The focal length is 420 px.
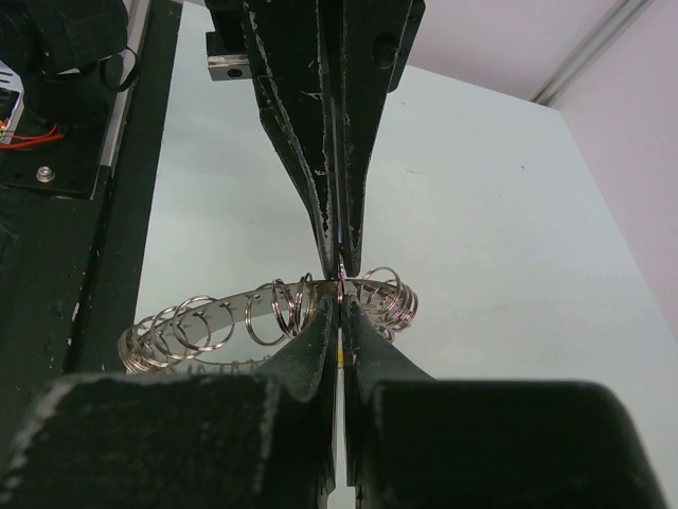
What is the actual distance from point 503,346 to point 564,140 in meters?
0.483

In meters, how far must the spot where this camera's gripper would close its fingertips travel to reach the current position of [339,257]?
0.019

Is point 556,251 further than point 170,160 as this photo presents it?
Yes

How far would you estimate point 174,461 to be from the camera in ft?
0.100

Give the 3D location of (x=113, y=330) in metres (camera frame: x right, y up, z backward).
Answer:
(-0.186, -0.059, -0.333)

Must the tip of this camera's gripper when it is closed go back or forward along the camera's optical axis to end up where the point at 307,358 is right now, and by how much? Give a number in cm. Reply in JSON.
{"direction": "back", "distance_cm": 6.1}

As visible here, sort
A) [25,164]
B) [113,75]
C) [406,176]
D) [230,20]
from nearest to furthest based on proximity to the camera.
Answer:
[230,20], [25,164], [113,75], [406,176]

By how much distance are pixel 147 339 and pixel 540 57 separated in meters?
0.832

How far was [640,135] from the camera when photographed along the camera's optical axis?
662mm

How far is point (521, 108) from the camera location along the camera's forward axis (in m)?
0.760

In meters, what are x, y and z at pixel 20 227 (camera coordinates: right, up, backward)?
(-0.270, 0.025, -0.342)

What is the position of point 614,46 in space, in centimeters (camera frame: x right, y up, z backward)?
(47.0, 36.6, -71.0)

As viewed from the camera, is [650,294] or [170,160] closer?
[170,160]

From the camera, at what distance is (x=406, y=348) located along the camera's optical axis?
422mm

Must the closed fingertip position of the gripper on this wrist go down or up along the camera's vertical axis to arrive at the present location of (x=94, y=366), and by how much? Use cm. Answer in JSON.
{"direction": "down", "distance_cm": 6.7}

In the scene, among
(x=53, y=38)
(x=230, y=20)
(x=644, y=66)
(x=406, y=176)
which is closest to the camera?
(x=230, y=20)

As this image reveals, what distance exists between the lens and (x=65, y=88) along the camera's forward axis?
35.7 cm

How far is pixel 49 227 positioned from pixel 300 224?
0.747 feet

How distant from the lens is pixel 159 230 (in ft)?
1.269

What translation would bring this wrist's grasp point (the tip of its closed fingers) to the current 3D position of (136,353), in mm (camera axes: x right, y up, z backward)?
(-94, -27, -38)

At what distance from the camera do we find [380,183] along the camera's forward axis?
0.528m

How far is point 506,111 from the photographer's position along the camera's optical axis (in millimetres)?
734

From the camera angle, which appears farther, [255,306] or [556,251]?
[556,251]

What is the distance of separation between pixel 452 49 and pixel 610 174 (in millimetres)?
348

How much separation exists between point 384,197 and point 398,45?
1.308 ft

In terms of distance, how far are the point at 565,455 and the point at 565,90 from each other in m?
0.932

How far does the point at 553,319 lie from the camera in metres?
0.520
